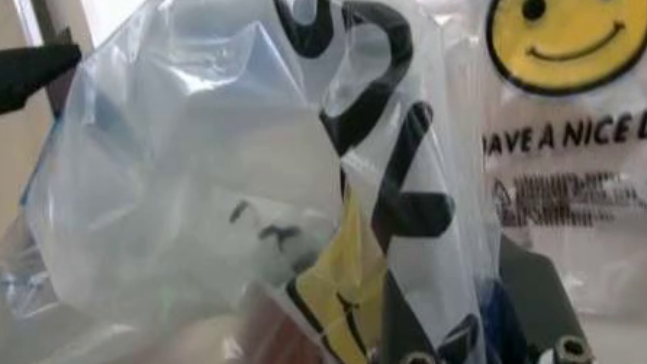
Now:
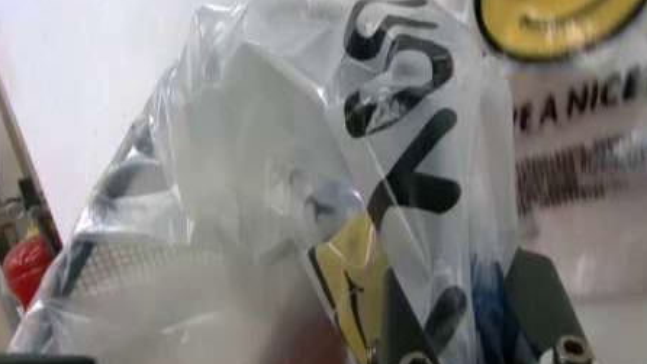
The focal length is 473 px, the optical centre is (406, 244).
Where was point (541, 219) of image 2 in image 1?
[535, 234]
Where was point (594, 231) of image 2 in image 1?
[580, 255]
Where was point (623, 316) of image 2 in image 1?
[600, 338]
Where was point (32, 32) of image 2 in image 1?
out of view
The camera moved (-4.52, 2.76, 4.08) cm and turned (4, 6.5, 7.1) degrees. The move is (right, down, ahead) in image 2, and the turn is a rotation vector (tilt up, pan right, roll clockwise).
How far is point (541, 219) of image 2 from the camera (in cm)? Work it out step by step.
In image 1: (535, 234)
Lens distortion: small
With the camera's turn undone = (535, 234) rotated by (-4, -6.5, -7.1) degrees = (479, 255)
Parallax in x = 479 - 541 = -62 px
Pixels from centre = 479 - 406 = 73 px
Depth = (focal length * move right - pixels from centre * move ahead) / parallax = (473 * (-4.52) - 73 * 4.08) / (-62) = (-2137.96 - 297.84) / (-62) = -2435.8 / (-62) = 39.3 cm
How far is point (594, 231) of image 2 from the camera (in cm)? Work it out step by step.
In image 1: (580, 255)
Lens distortion: small
With the camera's turn undone = (580, 255) rotated by (-4, -6.5, -7.1) degrees = (524, 269)
Parallax in x = 524 - 594 = -70 px
Pixels from centre = 524 - 406 = 118 px
Depth = (focal length * move right - pixels from centre * move ahead) / parallax = (473 * (-4.52) - 118 * 4.08) / (-70) = (-2137.96 - 481.44) / (-70) = -2619.4 / (-70) = 37.4 cm
